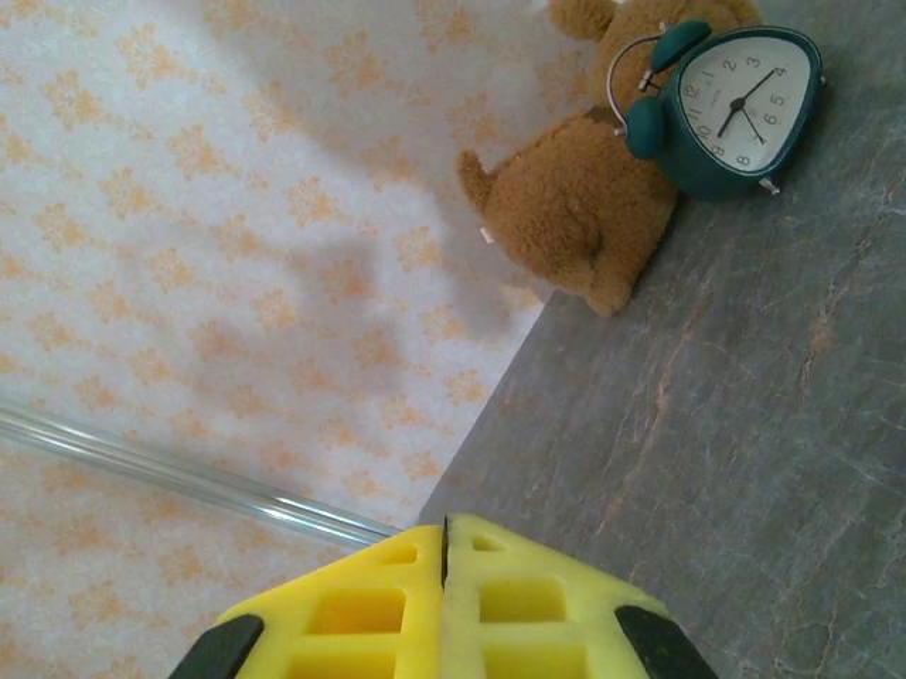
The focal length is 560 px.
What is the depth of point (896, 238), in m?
0.24
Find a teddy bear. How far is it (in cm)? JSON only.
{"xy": [576, 211], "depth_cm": 40.4}
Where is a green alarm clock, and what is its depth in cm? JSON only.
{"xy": [722, 126], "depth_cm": 31.2}
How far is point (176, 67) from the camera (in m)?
0.52
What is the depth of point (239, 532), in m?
0.75
